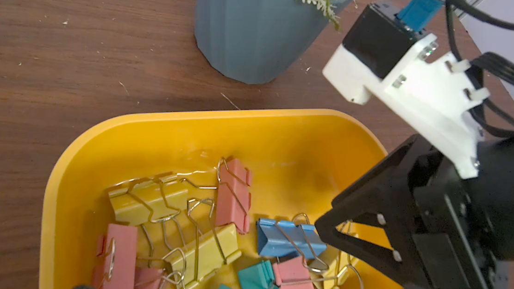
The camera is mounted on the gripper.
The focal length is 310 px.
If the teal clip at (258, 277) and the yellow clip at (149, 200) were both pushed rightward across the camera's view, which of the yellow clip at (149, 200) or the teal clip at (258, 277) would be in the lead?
the teal clip
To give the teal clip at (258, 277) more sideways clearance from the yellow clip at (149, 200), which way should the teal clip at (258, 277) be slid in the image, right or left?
right
